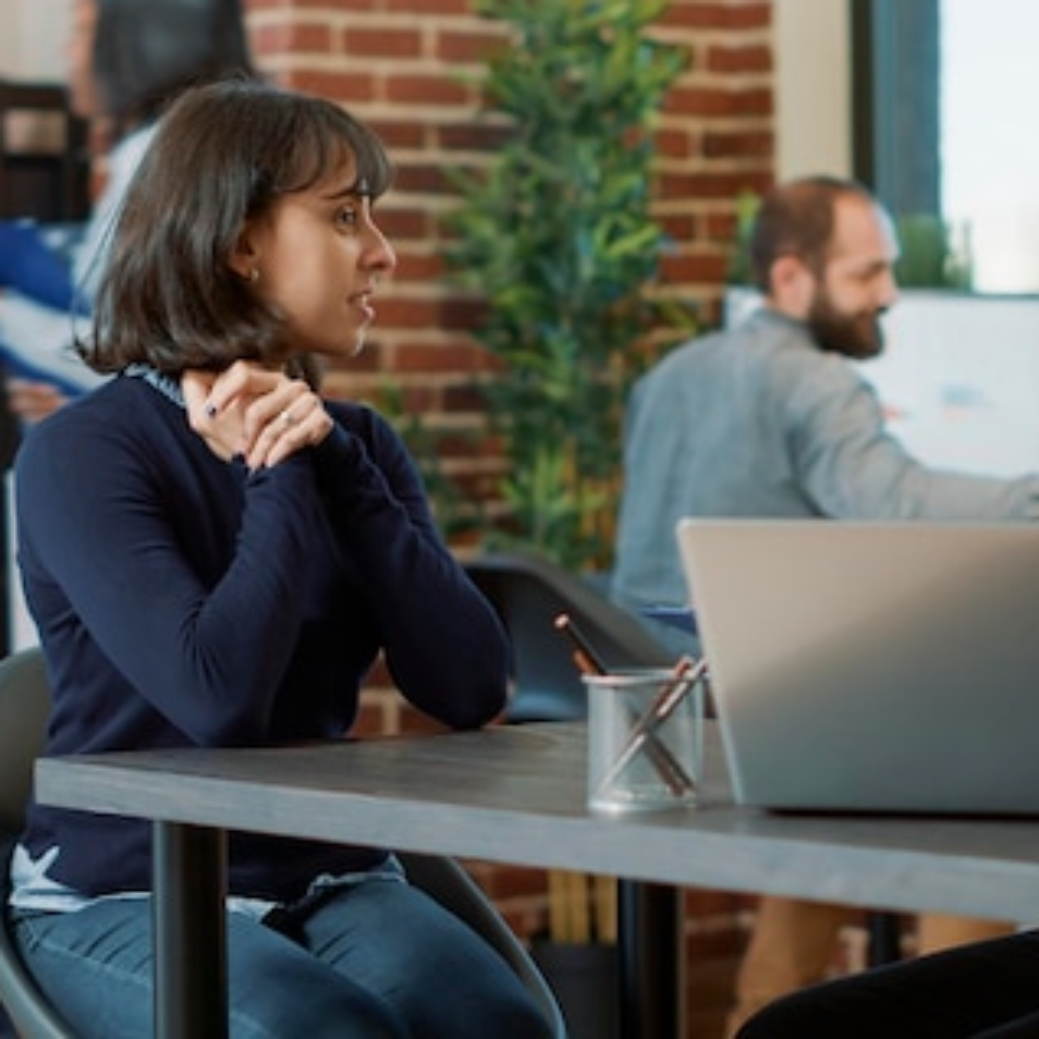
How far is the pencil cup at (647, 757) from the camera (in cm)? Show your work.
Edges: (645, 669), (644, 812)
Actual size: about 9.6 cm
Apparent size = sqrt((645 - 644)^2 + (812 - 669)^2) = 143 px
Focal length: about 3420 px
Distance from the camera = focal length * actual size / apparent size = 3420 * 9.6 / 143 = 229.6 cm
